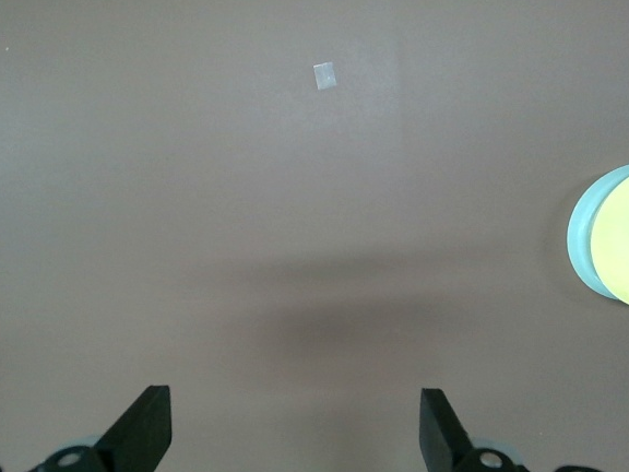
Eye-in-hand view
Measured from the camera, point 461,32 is 19.9 inches away.
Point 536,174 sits 20.7 inches from the camera.
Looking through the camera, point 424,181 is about 21.1 inches away.
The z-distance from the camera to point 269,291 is 22.6 inches.
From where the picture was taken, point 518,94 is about 20.1 inches away.
